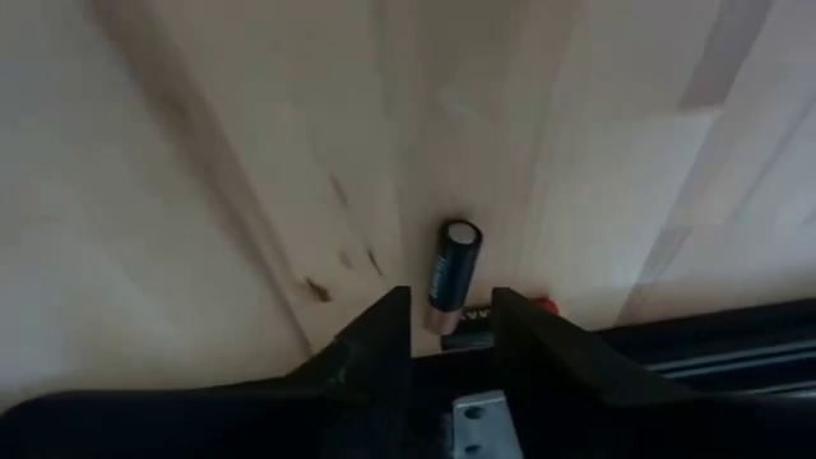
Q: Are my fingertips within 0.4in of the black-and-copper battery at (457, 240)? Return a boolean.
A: False
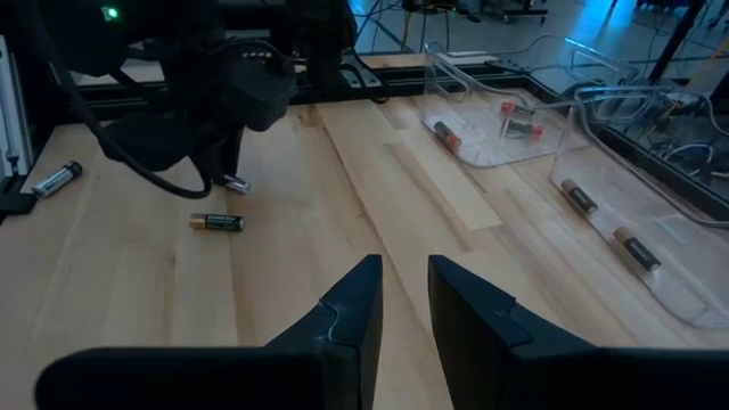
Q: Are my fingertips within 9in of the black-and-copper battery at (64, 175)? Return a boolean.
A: False
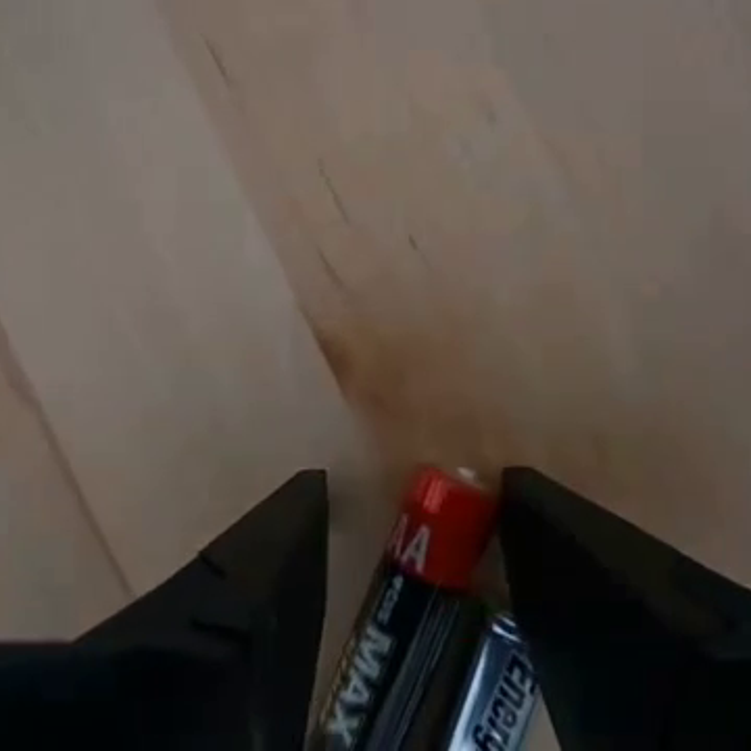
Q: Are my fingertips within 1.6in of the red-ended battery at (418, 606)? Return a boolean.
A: True
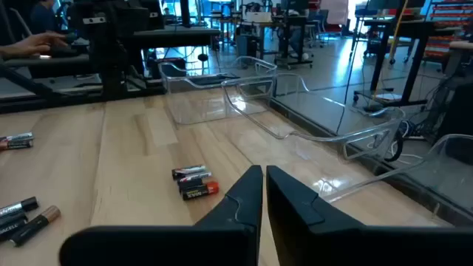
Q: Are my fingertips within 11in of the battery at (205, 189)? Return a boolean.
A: True
